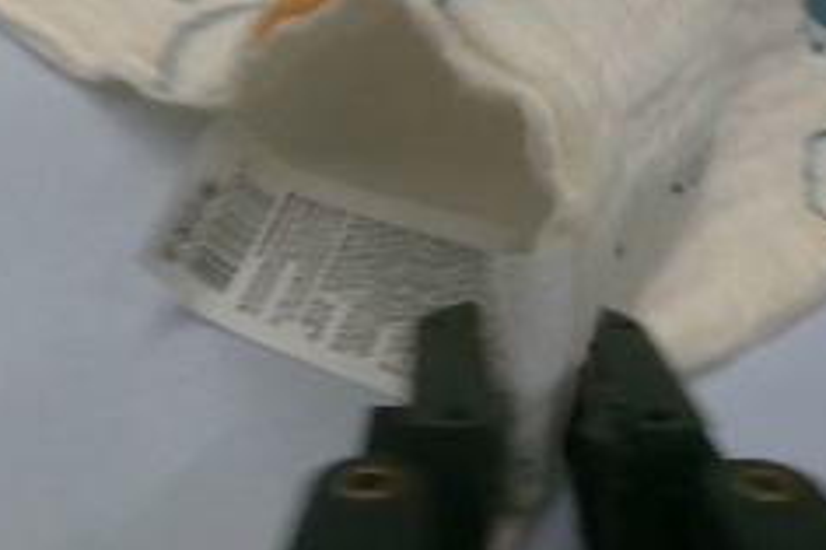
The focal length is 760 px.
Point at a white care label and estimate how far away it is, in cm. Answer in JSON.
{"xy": [309, 260], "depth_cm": 10.7}
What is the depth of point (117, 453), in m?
0.107
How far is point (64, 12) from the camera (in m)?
0.134
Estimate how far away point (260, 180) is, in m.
0.112
